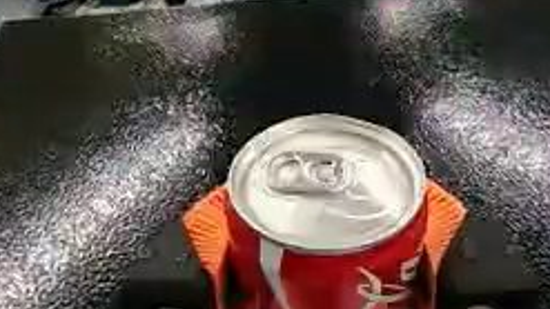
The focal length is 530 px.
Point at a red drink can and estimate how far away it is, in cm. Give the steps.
Position in the image: (332, 292)
Endpoints: (239, 283), (410, 283)
Apparent size = 410 - 239 = 171 px
Physical size ≈ 4.6 cm
Distance = focal length · physical size / apparent size = 530 · 4.6 / 171 = 14.3 cm
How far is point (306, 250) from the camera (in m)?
0.128
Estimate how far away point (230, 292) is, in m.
0.154
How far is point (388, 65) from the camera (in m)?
0.361
